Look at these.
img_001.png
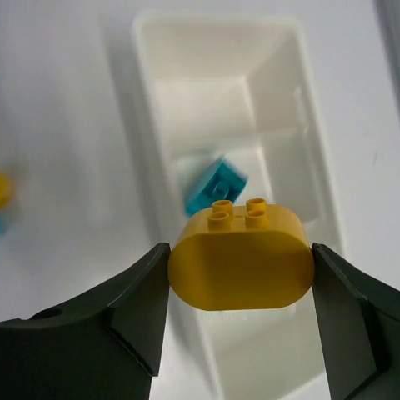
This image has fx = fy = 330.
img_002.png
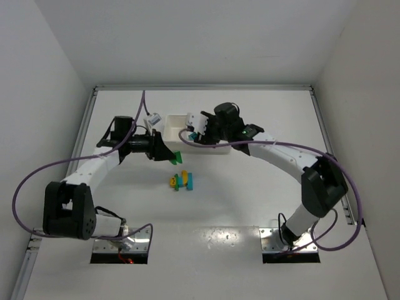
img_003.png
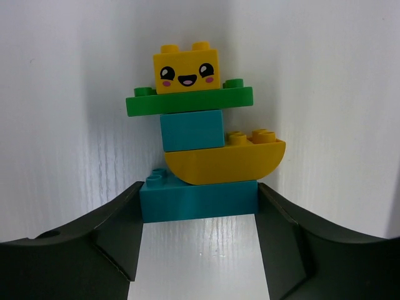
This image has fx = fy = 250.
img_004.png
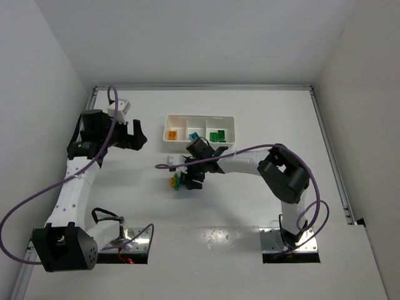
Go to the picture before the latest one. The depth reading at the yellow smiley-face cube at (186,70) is 117 mm.
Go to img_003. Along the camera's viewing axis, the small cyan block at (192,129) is 122 mm out.
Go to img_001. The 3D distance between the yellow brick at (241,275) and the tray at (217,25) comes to 200 mm.
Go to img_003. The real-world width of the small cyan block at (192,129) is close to 18 mm.
